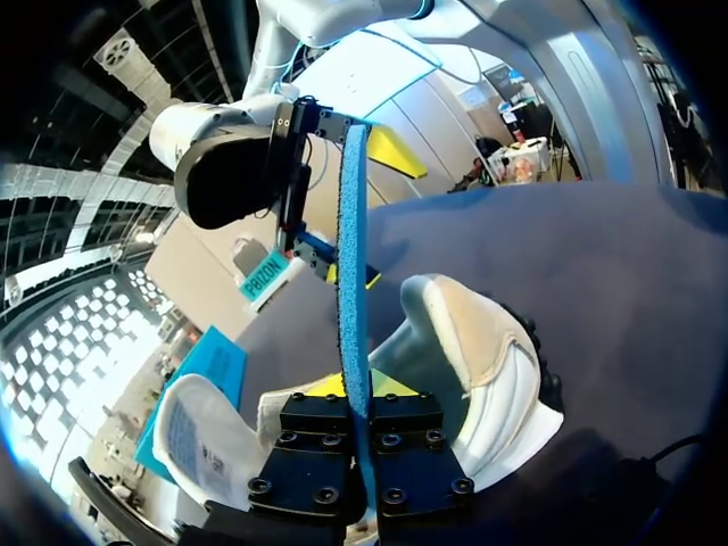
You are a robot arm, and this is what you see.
closest between the spot at pixel [163, 323] and the spot at pixel [191, 248]:
the spot at pixel [191, 248]
estimated depth of the spot at pixel [225, 304]:
7 feet
the spot at pixel [163, 323] ↔ the spot at pixel [191, 248] distance:
8 feet
